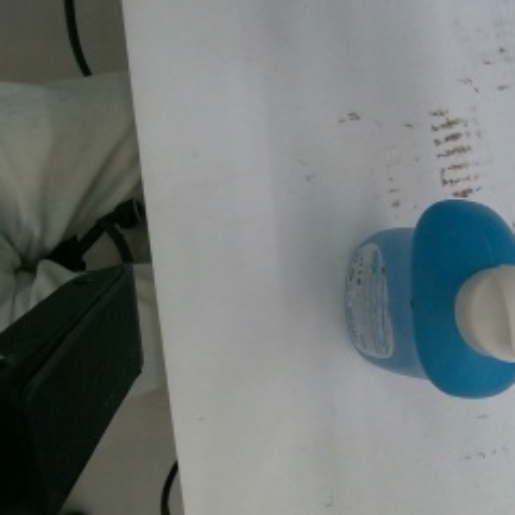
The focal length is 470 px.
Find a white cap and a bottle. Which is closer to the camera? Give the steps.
White cap: pixel (505, 305), depth: about 15.2 cm
Bottle: pixel (449, 303), depth: about 17.3 cm
Compare the depths: 15.2 < 17.3
Closer to the camera: white cap
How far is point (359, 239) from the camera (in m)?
0.35
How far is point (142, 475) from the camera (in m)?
0.91
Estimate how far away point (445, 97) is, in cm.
36.6
